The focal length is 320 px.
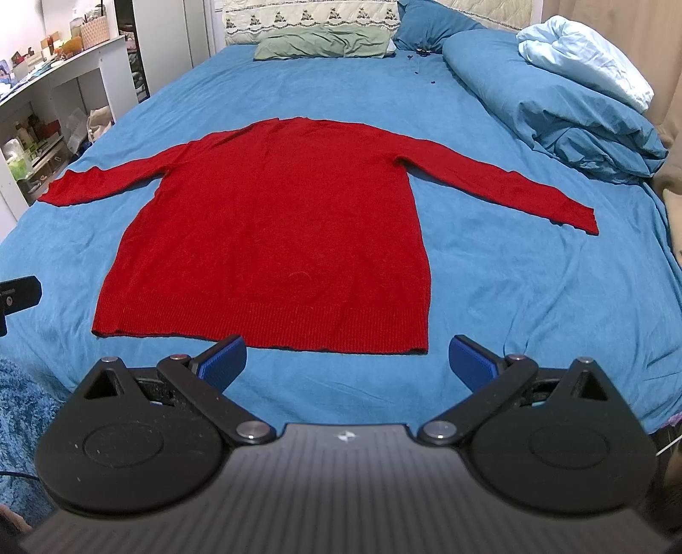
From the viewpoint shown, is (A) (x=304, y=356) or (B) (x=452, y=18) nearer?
(A) (x=304, y=356)

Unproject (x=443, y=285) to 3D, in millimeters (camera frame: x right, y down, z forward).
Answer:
(128, 8, 408)

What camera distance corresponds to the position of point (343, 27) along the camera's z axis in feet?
4.39

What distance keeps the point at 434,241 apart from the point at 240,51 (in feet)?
5.50

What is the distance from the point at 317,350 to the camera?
1.105 ft

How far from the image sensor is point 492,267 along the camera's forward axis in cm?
42.9

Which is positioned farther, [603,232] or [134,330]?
[603,232]

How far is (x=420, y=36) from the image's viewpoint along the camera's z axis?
1343 millimetres

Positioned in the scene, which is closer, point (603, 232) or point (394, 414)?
point (394, 414)

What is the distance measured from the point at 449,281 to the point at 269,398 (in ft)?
0.90

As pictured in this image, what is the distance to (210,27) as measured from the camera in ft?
4.10

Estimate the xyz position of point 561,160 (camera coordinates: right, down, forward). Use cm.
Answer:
(55.5, -30.6, 64.0)

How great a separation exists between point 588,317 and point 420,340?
0.890 feet

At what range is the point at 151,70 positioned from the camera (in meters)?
1.23

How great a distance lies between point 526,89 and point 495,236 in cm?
51.9

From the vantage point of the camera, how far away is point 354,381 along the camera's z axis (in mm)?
313

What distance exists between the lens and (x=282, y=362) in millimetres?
325
